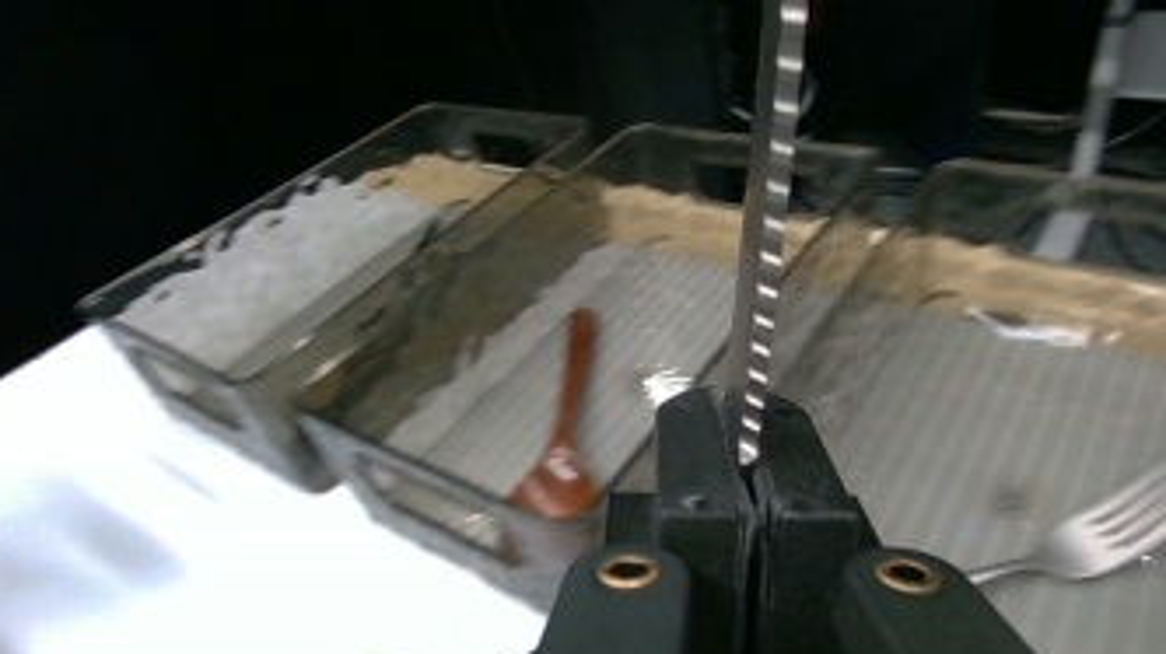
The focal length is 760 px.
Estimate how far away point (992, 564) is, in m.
0.283
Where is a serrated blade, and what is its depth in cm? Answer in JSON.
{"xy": [775, 68], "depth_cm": 7.8}
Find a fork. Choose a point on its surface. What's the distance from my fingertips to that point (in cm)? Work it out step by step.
Where the fingertips would meet: pixel (707, 436), depth: about 11.2 cm
Fork: pixel (1125, 526), depth: about 28.5 cm
Ahead = object depth - fingertip depth = 28.5 - 11.2 = 17.3 cm
Right of the fingertips: about 17.1 cm
Down from the fingertips: about 4.4 cm
Total distance = sqrt(ahead^2 + right^2 + down^2) = sqrt(17.3^2 + 17.1^2 + 4.4^2) = 24.7 cm
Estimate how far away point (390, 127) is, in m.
0.523
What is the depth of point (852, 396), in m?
0.343
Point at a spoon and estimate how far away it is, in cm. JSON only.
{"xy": [558, 491], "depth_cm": 32.5}
